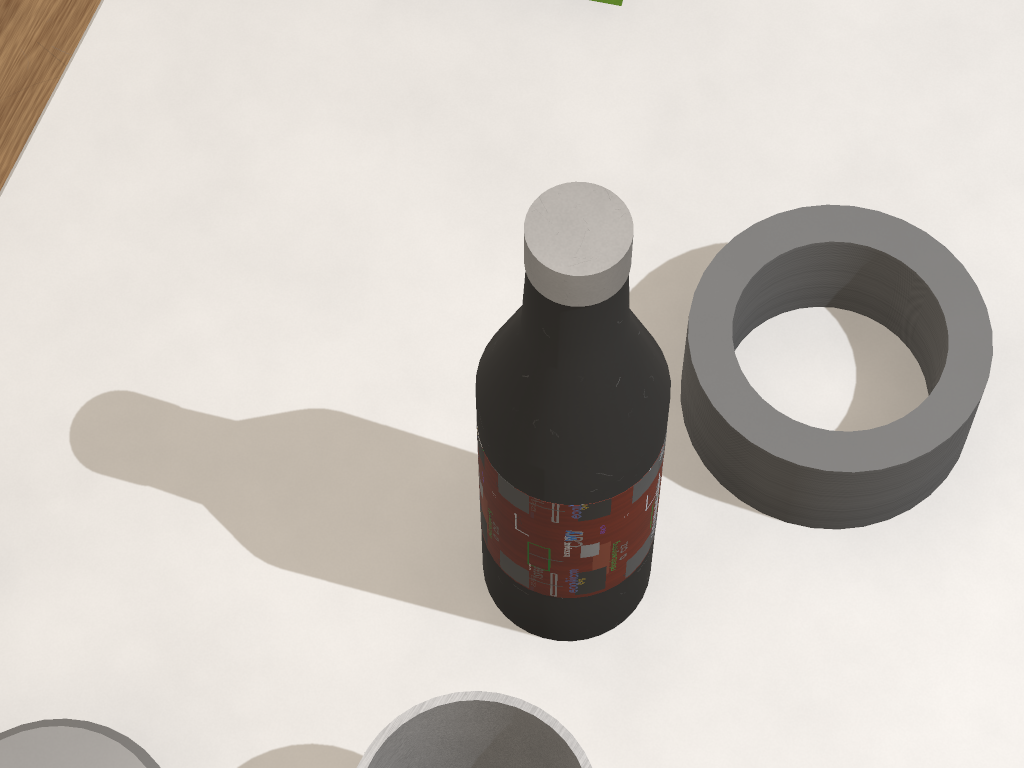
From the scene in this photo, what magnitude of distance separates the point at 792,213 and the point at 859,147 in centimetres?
8.3

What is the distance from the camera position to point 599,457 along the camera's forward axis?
2.403ft

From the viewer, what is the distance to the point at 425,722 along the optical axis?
29.92 inches

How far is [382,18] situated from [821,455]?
274mm

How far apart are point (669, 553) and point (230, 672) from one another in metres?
0.161

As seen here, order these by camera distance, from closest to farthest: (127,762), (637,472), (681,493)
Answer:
1. (637,472)
2. (127,762)
3. (681,493)

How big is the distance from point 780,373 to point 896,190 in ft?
0.306

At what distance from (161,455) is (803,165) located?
0.271 m

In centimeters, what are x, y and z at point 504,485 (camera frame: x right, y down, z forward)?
(-0.2, 3.2, 76.4)

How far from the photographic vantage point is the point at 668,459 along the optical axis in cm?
89.1

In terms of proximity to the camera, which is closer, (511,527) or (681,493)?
(511,527)

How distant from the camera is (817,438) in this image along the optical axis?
841 mm

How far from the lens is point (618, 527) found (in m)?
0.781

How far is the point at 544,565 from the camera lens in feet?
2.628

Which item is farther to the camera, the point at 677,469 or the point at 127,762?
the point at 677,469

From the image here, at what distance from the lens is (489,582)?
0.857 meters

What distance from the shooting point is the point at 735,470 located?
86.7 centimetres

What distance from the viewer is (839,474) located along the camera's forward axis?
0.837 m

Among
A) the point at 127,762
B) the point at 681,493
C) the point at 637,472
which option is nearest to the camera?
the point at 637,472

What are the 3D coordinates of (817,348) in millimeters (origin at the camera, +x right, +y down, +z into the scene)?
(114, -13, 911)

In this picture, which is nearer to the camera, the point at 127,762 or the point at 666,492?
the point at 127,762

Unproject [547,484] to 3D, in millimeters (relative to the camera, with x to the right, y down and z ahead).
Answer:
(11, 31, 745)

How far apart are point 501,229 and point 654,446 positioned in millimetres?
207
